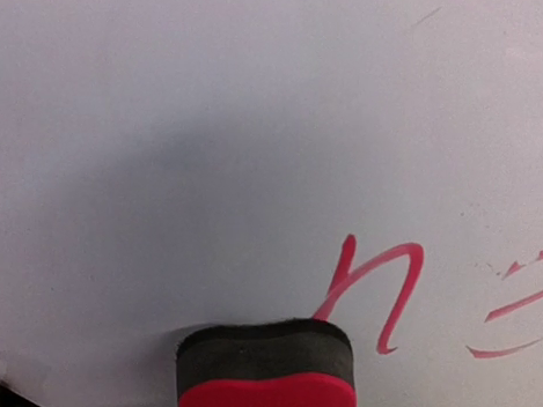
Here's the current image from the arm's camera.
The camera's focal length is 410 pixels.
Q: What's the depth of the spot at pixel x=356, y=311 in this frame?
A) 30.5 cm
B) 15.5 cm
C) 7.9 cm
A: C) 7.9 cm
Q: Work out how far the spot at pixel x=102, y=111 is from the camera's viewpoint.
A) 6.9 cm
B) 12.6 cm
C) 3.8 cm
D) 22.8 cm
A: A) 6.9 cm
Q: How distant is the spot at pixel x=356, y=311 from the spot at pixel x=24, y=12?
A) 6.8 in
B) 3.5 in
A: B) 3.5 in
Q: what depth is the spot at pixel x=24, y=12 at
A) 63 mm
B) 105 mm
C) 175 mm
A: A) 63 mm
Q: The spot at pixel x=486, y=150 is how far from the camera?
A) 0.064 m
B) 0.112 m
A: A) 0.064 m
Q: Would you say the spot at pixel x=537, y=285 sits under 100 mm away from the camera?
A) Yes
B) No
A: A) Yes
